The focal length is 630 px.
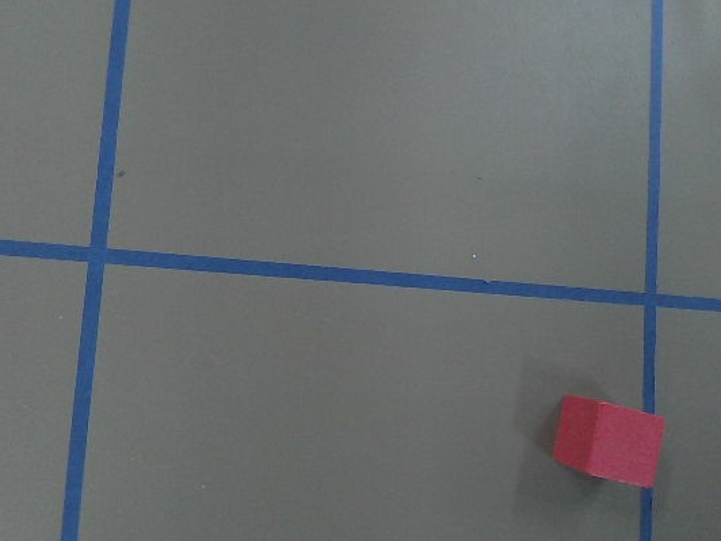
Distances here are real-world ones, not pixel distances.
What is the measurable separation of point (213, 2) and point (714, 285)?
1.422 ft

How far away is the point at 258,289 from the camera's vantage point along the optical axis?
430 mm

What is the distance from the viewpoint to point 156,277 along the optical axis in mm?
420

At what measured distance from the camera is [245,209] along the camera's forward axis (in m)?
0.43

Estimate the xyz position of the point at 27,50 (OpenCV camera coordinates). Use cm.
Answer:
(-21.7, -14.3, 42.0)

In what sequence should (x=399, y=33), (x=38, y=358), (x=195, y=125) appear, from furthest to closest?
(x=399, y=33) > (x=195, y=125) > (x=38, y=358)

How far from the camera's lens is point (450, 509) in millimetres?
438

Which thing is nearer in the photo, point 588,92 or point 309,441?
point 309,441

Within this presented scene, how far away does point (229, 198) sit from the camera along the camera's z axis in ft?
1.42

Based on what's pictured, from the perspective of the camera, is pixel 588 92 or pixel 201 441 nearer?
pixel 201 441

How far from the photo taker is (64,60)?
0.42 m

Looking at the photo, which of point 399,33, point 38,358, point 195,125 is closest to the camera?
point 38,358

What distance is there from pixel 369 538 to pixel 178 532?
0.13 meters

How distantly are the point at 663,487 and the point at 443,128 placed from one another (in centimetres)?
31.8

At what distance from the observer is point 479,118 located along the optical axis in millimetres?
469

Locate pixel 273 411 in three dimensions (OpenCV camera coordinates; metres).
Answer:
(-0.059, 0.095, 0.424)

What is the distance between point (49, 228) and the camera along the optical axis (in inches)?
16.21

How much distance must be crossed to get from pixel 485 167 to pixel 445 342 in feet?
0.44

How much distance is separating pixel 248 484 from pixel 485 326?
0.651 ft

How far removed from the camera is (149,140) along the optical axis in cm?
42.8

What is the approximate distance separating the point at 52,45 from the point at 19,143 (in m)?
0.07

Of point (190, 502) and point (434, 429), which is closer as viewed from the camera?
point (190, 502)

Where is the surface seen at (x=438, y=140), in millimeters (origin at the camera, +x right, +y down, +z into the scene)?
(57, -95, 462)
